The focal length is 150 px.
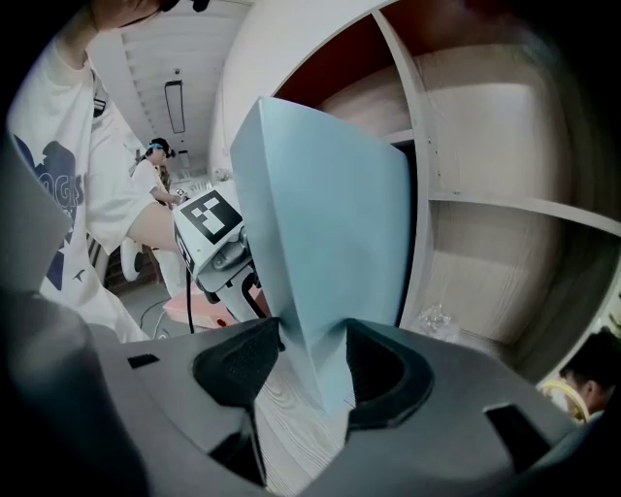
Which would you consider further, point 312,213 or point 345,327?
point 345,327

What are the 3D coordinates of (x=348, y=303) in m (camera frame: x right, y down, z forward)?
(0.025, 0.038, 0.094)

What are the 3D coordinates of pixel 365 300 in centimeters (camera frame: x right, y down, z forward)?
(4.0, 4.0, 10.2)

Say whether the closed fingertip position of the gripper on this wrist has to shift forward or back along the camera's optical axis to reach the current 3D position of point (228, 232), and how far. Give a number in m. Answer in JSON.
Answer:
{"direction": "forward", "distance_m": 0.032}

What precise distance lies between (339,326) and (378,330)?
0.033 metres

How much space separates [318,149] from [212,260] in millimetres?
134

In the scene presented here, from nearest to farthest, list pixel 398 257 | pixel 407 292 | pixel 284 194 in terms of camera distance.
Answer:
pixel 284 194 → pixel 398 257 → pixel 407 292

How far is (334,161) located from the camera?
7.2 centimetres

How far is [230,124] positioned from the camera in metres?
0.917

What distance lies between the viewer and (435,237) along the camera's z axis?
0.209 metres

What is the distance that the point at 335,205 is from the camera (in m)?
0.076

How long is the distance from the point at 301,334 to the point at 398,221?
11.4cm

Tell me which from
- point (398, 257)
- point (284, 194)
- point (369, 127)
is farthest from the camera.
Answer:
point (369, 127)

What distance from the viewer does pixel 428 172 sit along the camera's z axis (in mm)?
114

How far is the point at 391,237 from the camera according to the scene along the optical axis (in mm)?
109

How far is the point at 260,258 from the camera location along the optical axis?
0.302 ft

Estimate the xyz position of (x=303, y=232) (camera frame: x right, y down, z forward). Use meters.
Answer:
(-0.004, -0.007, 0.069)

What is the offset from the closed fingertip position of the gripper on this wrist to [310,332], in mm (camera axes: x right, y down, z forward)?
(6, -2, -26)

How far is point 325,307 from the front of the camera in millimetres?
84

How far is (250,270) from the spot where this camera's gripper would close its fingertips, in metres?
0.084

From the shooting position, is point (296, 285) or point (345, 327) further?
point (345, 327)

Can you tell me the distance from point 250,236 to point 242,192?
29 millimetres

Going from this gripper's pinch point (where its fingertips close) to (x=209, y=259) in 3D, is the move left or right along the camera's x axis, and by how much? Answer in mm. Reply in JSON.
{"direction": "left", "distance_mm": 89}

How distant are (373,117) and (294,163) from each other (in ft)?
1.033

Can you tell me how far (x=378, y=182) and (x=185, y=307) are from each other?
0.510 metres

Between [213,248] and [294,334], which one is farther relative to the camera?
[213,248]

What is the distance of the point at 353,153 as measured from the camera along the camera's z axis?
0.258ft
